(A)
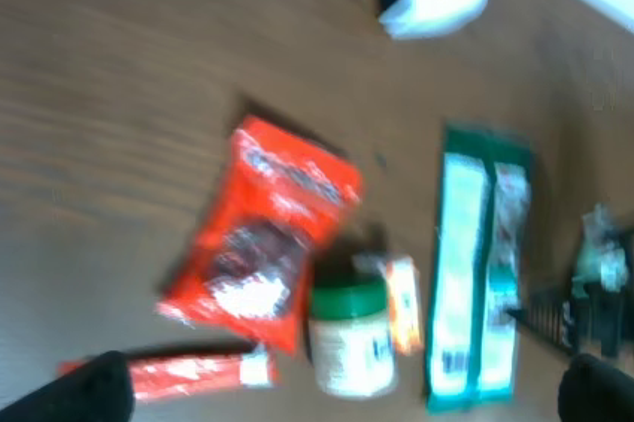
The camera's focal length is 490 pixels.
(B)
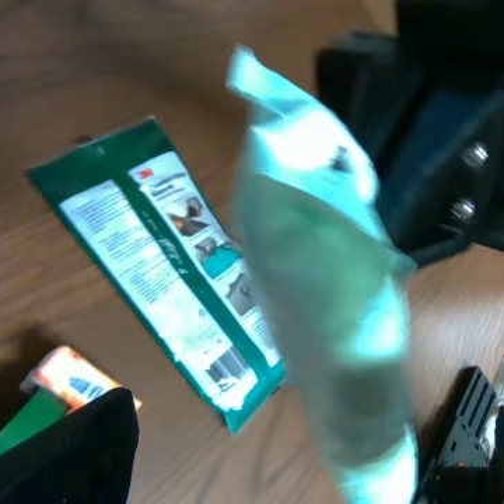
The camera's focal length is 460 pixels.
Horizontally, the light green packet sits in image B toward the left.
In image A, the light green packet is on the right.
